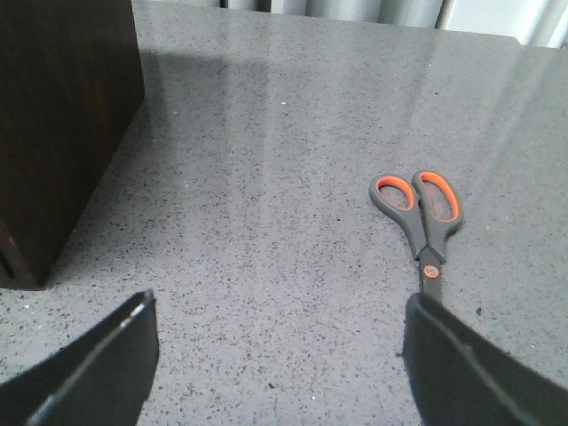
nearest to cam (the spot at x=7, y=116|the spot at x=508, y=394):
The spot at x=508, y=394.
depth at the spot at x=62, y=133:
30 centimeters.
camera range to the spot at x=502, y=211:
39 centimeters.
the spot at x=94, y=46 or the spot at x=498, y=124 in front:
The spot at x=94, y=46.
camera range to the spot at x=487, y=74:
58 centimeters.
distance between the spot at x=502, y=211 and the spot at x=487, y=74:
27 centimeters.
